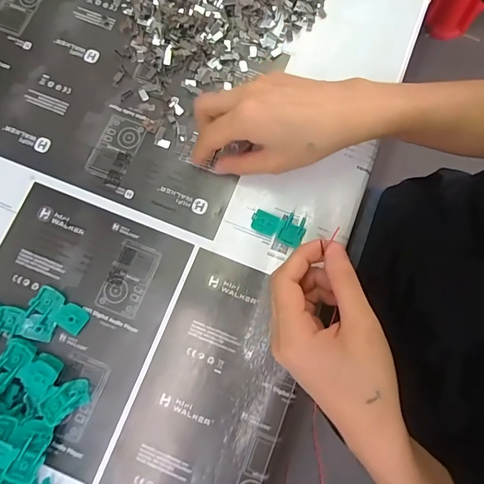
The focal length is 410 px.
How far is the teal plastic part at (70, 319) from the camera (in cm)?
31.2
